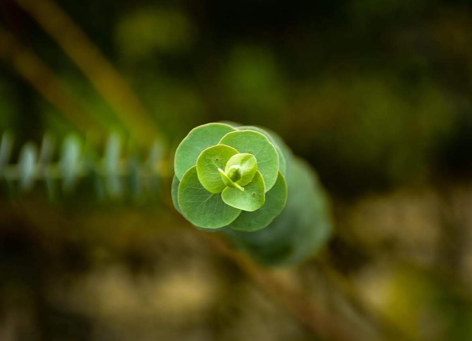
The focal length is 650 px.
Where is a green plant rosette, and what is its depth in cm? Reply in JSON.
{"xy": [242, 212], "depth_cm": 27.4}
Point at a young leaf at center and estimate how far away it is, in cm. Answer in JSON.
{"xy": [257, 150], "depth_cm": 25.6}
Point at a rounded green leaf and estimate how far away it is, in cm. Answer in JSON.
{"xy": [203, 204], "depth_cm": 26.1}
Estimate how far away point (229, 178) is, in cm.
24.9
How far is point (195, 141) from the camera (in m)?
0.265
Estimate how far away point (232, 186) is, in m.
0.255
